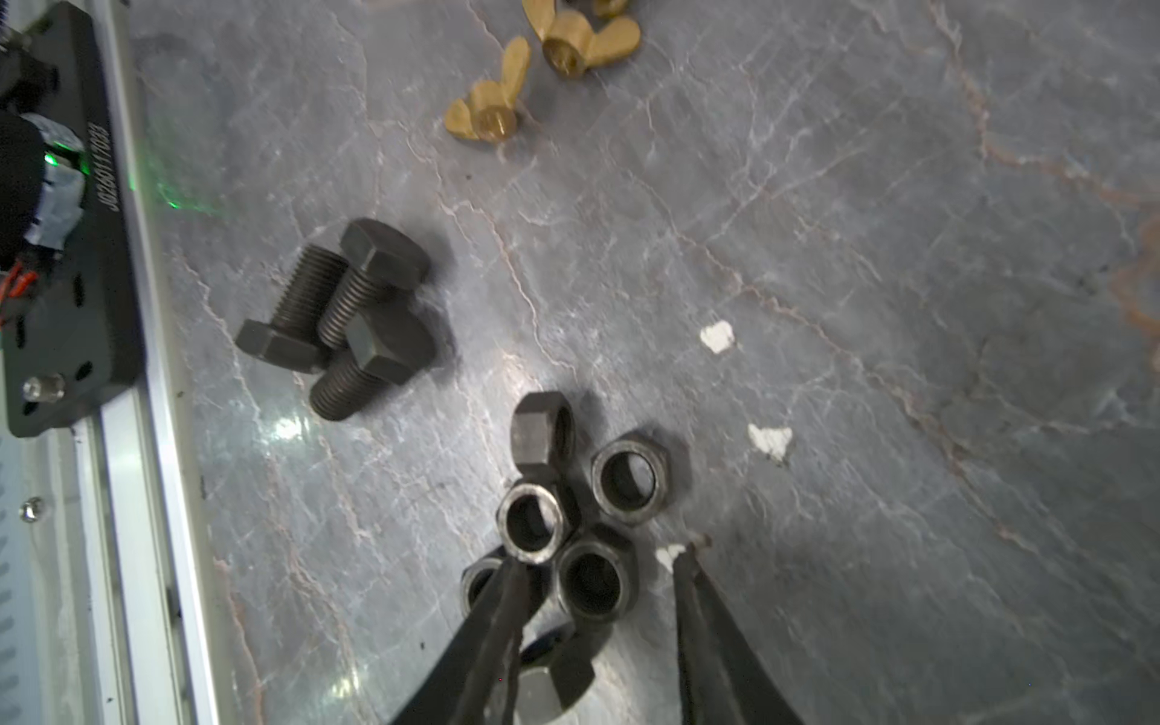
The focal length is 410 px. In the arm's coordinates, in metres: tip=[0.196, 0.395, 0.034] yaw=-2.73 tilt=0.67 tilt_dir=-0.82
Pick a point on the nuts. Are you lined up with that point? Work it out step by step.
Nuts: at (568, 520)
Spot straight below the gripper: (601, 569)
Offset right in the image ≈ -0.010 m
Offset up in the image ≈ 0.011 m
Image right, in the arm's axes = (cos(yaw), sin(yaw)) = (cos(-2.73), sin(-2.73)) = (-0.916, -0.400)
Image up, in the arm's axes = (-sin(yaw), cos(yaw)) = (0.400, -0.916)
Move = offset right × image right + offset up × image up = -0.010 × (-0.916, -0.400) + 0.011 × (0.400, -0.916) = (0.014, -0.006) m
New position = tip + move = (0.196, 0.395) + (0.014, -0.006) = (0.210, 0.389) m
Length of the move = √(0.014² + (-0.006)²) = 0.015 m
Lined up (within 0.02 m)? 0.015 < 0.02, so yes
